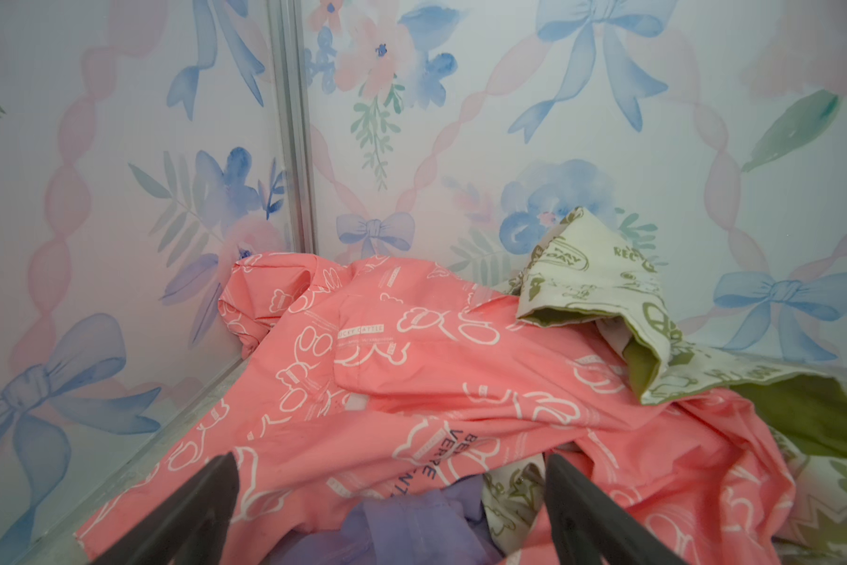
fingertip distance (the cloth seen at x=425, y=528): 8 centimeters
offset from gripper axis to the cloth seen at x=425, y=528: right: 2 centimeters, then down: 7 centimeters
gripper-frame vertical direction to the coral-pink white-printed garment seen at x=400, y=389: down
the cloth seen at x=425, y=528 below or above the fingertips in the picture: below
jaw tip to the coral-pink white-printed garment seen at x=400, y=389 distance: 11 centimeters
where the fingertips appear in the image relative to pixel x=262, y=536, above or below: above
